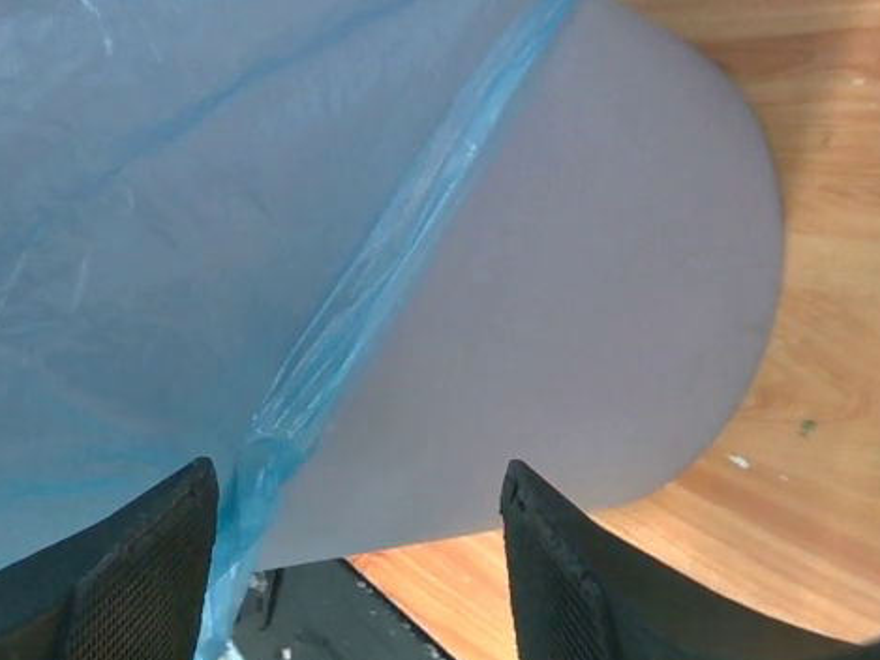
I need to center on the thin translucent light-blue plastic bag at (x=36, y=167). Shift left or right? Left
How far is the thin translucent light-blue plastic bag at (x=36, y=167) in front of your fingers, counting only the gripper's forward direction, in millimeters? 19 millimeters
